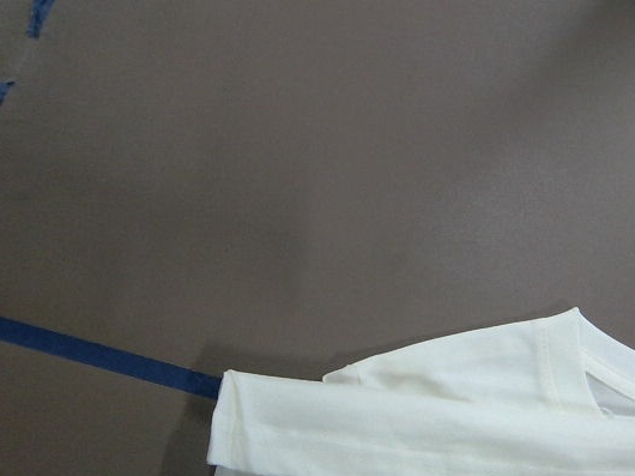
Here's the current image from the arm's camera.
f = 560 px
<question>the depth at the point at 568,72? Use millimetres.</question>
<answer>Roughly 345 millimetres.</answer>
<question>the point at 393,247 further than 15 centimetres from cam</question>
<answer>yes</answer>
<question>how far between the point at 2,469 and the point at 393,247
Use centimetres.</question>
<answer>Estimated: 20.5 centimetres.</answer>
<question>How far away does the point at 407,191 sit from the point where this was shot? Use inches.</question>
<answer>I'd estimate 12.1 inches.</answer>
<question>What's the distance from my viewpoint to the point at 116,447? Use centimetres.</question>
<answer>About 25.3 centimetres from the camera.</answer>
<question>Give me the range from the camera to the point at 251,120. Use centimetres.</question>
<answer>Looks like 30.2 centimetres.</answer>
